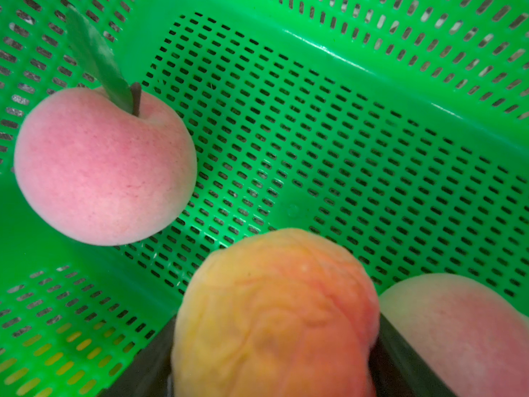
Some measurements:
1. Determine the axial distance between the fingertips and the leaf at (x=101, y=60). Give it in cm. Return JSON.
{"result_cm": 6}
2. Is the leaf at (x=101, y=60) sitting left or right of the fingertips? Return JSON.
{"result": "left"}
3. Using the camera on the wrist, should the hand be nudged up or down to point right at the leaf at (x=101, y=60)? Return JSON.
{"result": "up"}
